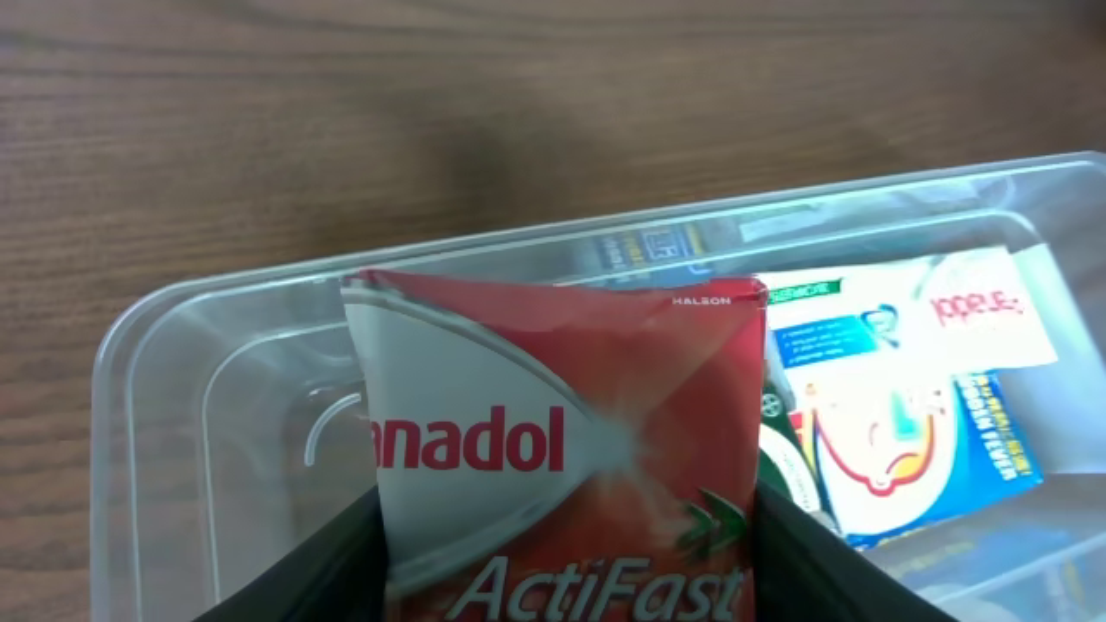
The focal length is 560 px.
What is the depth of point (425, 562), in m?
0.073
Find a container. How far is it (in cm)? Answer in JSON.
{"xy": [232, 463], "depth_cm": 20.4}
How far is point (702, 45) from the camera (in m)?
0.307
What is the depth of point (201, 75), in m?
0.245
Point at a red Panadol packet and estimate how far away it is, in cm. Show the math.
Location: (565, 396)
Edge pixels: (376, 446), (758, 453)
Size in the image = √((758 - 376)² + (453 - 446)²) = 382 px
True size ≈ 5.2 cm
Distance from the camera = focal length · true size / size in the image = 560 · 5.2 / 382 = 7.6 cm
